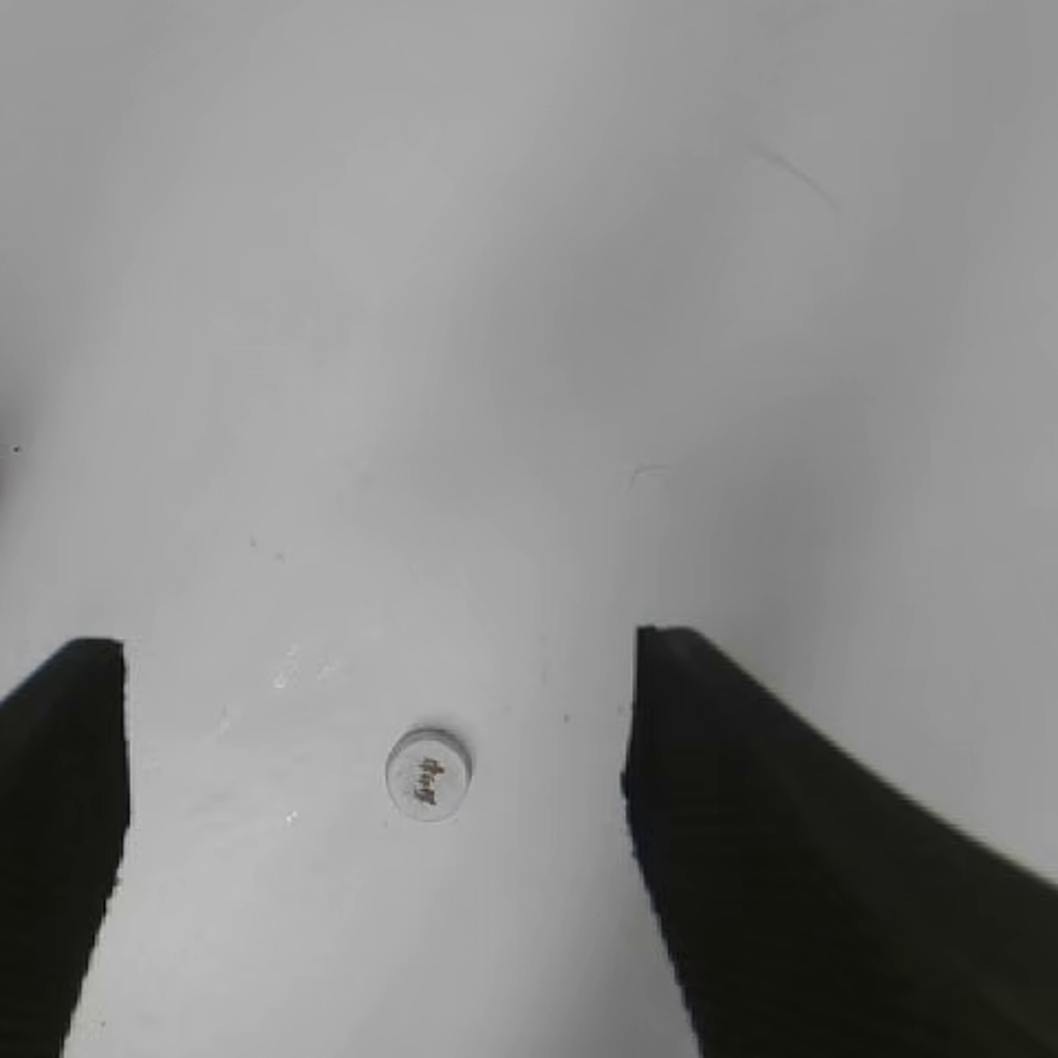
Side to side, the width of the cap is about 0.030 meters.
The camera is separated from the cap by 0.387 meters.
